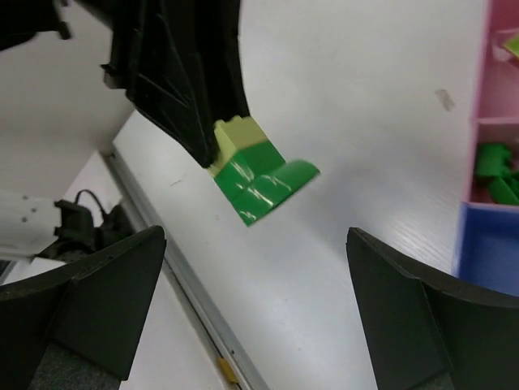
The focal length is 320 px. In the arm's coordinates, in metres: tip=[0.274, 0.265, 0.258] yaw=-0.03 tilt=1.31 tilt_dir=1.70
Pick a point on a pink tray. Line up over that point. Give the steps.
Pink tray: at (480, 122)
Where the gripper would land: (382, 285)
Error right in the picture ~ 0.116 m
Error up in the picture ~ 0.117 m
Picture right, in the arm's axes = (cos(yaw), sin(yaw)) = (cos(-0.03), sin(-0.03)) = (1.000, -0.030)
Picture up, in the arm's axes = (-sin(yaw), cos(yaw)) = (0.030, 1.000)
Move = error right * picture right + error up * picture up = 0.116 * (1.000, -0.030) + 0.117 * (0.030, 1.000) = (0.120, 0.114) m
Target = tip + move = (0.274, 0.265) + (0.120, 0.114) = (0.394, 0.379) m
Distance to move = sqrt(0.120**2 + 0.114**2) = 0.166 m
Lined up already (within 0.02 m)? 0.166 >= 0.02, so no
